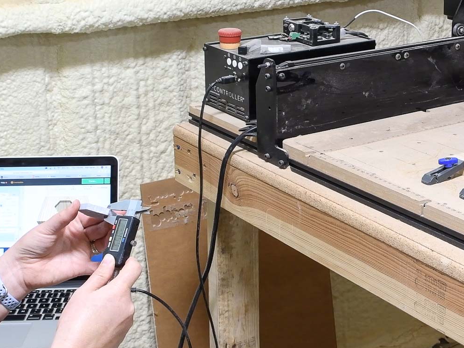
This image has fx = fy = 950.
<question>Work out which of the digital caliper and the laptop keyboard is closer to the camera.</question>
<answer>The digital caliper is closer to the camera.</answer>
<question>Work out which of the spot at [380, 76] and the spot at [71, 47] is closer to the camera.</question>
<answer>The spot at [380, 76] is closer to the camera.</answer>
<question>Could you work out the distance between the digital caliper at pixel [119, 227] and the laptop keyboard at pixel [41, 305]?</question>
<answer>Best guess: 0.39 meters.</answer>
<question>Using depth, how far is the spot at [71, 47] from the spot at [84, 131]?</question>
<answer>Straight line: 0.16 meters.</answer>
